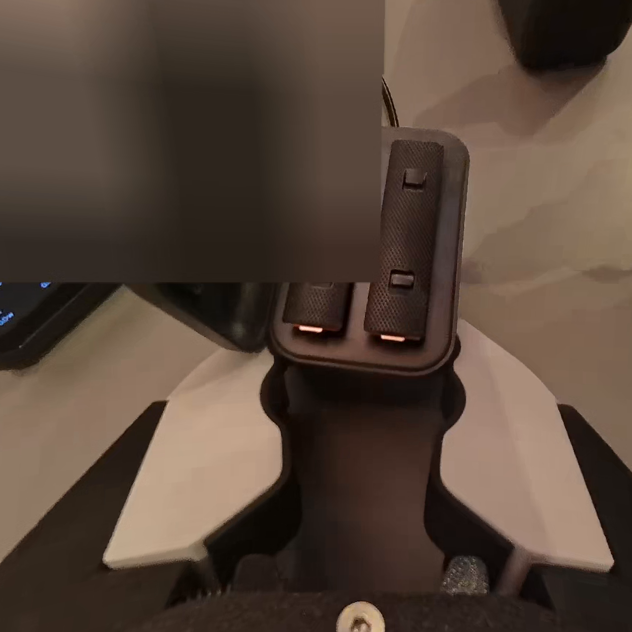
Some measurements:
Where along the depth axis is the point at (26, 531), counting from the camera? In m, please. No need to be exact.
0.14 m from the camera.
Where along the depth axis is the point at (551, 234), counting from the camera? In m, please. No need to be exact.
0.15 m from the camera.
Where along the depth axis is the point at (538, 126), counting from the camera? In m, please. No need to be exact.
0.18 m from the camera.
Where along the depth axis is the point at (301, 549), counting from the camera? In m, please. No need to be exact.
0.13 m from the camera.
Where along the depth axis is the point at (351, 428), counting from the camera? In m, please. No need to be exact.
0.14 m from the camera.
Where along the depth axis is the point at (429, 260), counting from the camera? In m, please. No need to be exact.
0.10 m from the camera.
